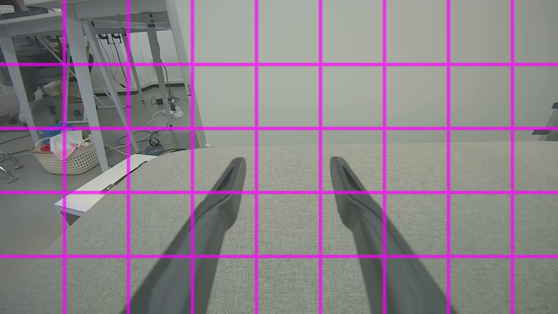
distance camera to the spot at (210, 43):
617 millimetres
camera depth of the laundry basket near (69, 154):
1055 millimetres
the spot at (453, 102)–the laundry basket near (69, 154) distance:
1686 millimetres
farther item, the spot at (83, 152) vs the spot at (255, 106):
the spot at (83, 152)
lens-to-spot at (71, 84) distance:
1971 millimetres
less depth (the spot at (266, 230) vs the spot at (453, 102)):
the spot at (266, 230)
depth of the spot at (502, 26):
535 millimetres
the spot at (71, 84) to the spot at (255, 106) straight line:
2363 millimetres
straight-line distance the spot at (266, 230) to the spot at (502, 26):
804 millimetres
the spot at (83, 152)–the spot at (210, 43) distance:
1028 millimetres
